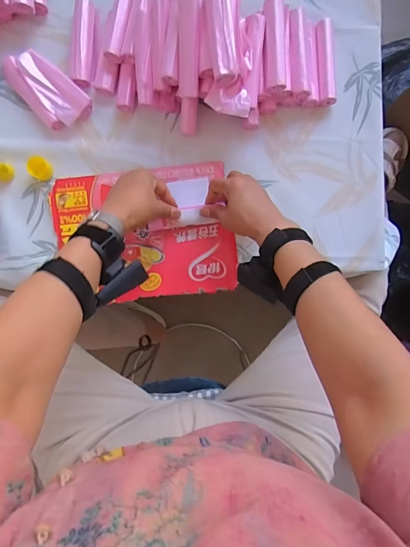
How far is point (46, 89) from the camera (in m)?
0.536
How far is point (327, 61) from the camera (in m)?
0.550
